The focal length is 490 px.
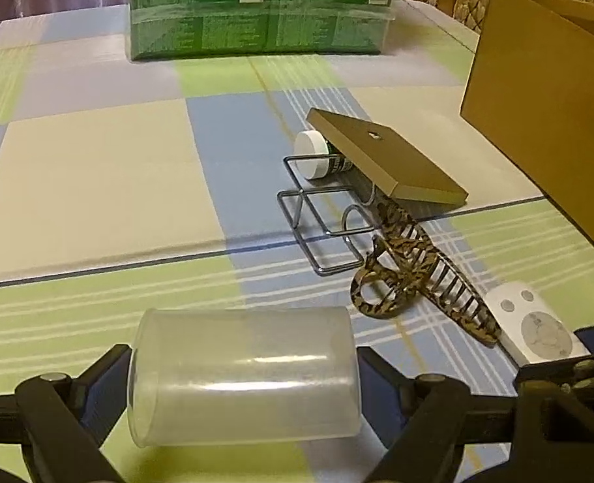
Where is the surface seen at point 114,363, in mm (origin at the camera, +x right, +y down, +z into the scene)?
(-50, 34, 126)

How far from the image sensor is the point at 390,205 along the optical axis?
0.980 ft

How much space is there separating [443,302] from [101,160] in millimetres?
234

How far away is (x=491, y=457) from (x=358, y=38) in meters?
0.416

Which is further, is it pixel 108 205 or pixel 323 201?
pixel 323 201

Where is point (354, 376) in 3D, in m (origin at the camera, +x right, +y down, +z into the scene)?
(0.017, 0.039, 0.139)

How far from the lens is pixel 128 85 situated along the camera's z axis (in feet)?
1.271

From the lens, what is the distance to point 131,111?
357mm

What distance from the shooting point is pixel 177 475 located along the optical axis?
0.170 metres

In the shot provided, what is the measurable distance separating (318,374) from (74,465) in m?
0.086

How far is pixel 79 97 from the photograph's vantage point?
36.5 cm

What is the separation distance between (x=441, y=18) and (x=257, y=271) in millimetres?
578

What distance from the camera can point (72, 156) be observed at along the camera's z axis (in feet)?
1.009

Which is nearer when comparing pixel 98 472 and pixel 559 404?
pixel 98 472

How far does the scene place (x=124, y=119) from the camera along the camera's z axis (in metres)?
0.348

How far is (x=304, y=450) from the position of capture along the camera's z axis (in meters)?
0.186

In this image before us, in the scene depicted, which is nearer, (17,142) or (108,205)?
(108,205)
